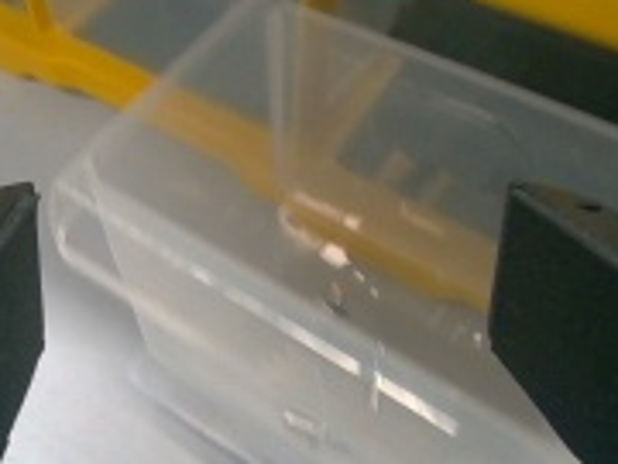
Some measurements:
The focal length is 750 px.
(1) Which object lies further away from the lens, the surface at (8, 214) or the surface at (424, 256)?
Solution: surface at (424, 256)
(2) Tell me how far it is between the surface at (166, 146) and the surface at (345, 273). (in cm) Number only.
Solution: 10
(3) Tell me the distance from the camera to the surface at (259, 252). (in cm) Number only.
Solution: 25
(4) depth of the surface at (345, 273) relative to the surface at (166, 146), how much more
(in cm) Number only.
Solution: 8
